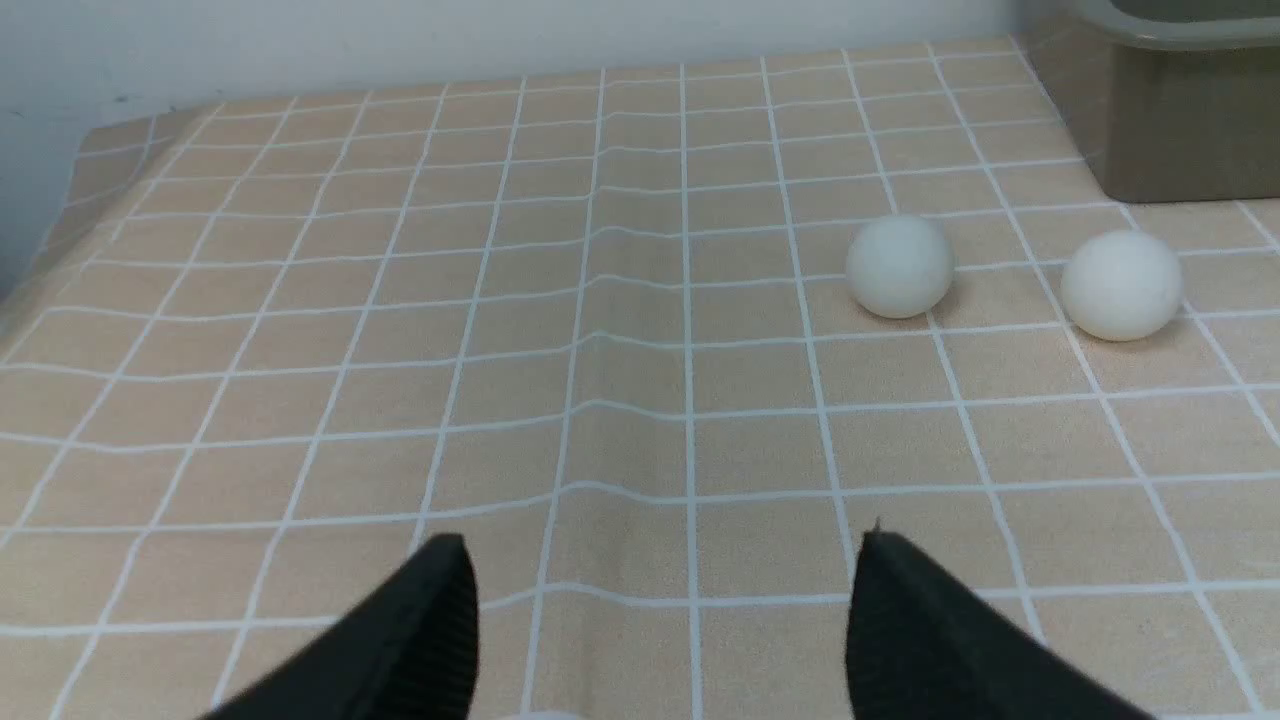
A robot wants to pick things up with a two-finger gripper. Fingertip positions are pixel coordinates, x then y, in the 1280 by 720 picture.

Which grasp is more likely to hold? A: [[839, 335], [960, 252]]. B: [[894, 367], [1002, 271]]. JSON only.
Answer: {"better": "A", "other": "slips"}

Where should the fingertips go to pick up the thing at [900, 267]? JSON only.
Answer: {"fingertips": [[829, 297], [964, 280]]}

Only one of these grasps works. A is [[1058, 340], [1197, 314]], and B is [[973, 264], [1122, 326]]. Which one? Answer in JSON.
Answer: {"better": "A", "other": "finger_hits_object"}

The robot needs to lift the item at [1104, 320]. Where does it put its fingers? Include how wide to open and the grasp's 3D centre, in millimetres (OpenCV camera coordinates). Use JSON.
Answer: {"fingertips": [[1043, 278], [1191, 345]], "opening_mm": 56, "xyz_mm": [171, -22, 330]}

